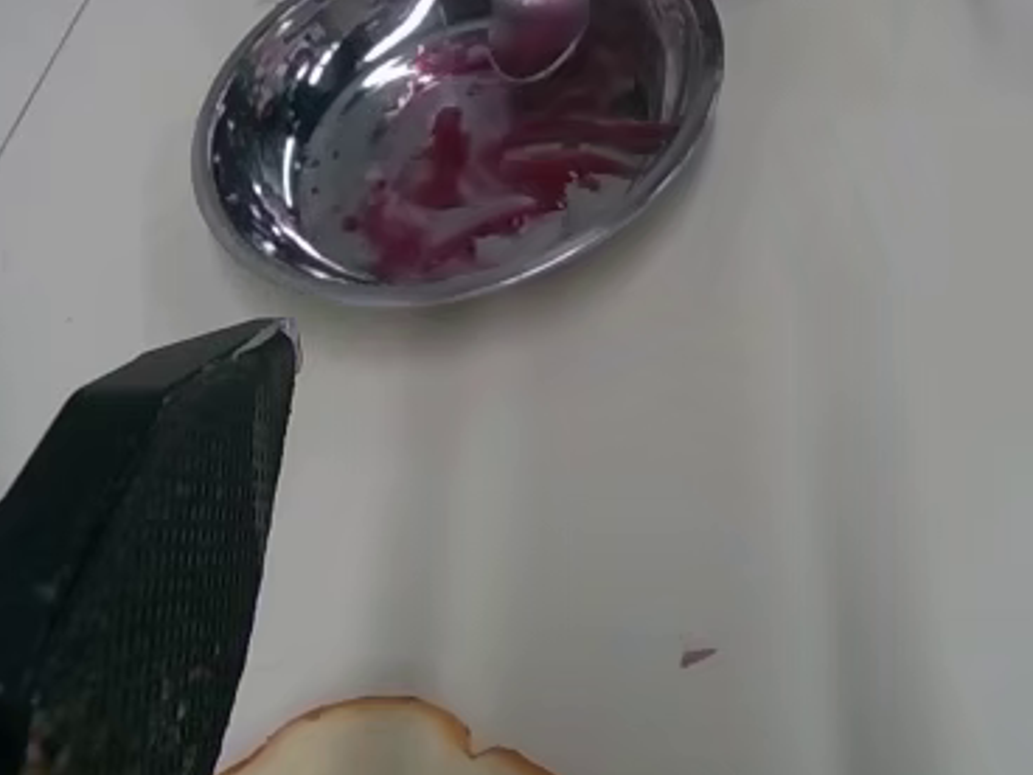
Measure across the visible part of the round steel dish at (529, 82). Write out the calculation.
Actual span ≈ 13.5 cm
Endpoints: (199, 206), (714, 13)
Span in the image = √((714 - 199)² + (206 - 13)²) = 550 px
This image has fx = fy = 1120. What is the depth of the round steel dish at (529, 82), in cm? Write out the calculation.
Depth = focal length · actual span / span in the image = 1120 · 13.5 / 550 = 27.5 cm
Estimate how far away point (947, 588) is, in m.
0.205
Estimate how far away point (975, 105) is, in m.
0.277
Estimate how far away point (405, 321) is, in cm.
26.8
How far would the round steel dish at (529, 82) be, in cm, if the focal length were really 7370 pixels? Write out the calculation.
Depth = focal length · actual span / span in the image = 7370 · 13.5 / 550 = 180.9 cm
